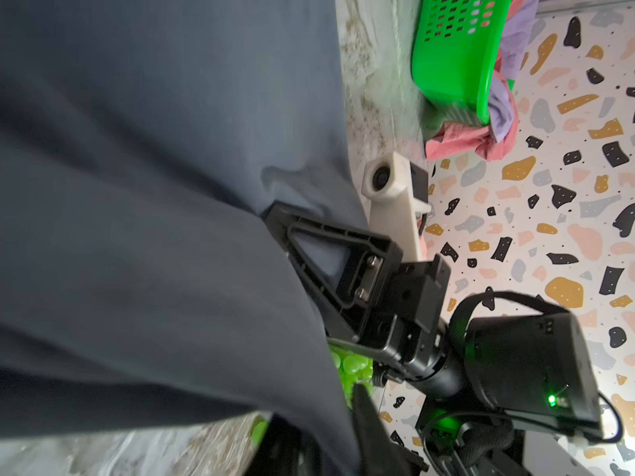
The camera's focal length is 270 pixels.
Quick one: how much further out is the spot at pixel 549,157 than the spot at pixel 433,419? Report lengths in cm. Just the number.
32.9
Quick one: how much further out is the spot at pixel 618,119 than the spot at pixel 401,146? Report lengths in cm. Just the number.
9.1
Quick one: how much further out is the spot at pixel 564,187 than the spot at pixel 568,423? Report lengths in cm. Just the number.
38.1
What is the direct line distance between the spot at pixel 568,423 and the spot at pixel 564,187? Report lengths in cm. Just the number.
55.4
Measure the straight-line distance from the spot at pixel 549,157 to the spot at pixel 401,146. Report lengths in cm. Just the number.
37.9
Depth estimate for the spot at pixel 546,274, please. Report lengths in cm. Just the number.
53.3
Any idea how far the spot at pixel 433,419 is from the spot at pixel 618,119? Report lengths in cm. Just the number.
62.3
